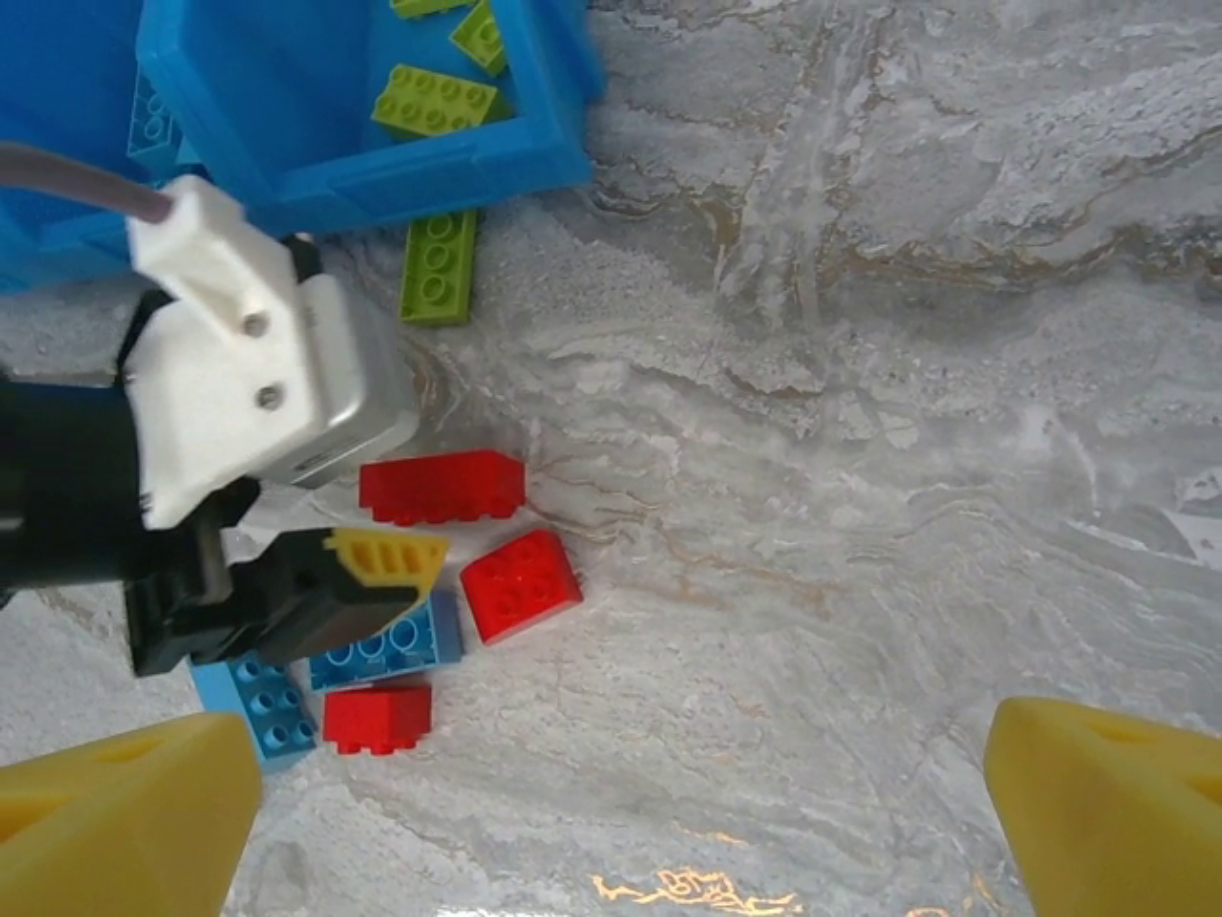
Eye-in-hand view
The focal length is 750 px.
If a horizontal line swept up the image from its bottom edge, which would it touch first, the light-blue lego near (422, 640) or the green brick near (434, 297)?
the light-blue lego
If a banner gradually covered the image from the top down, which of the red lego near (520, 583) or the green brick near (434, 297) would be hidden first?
the green brick
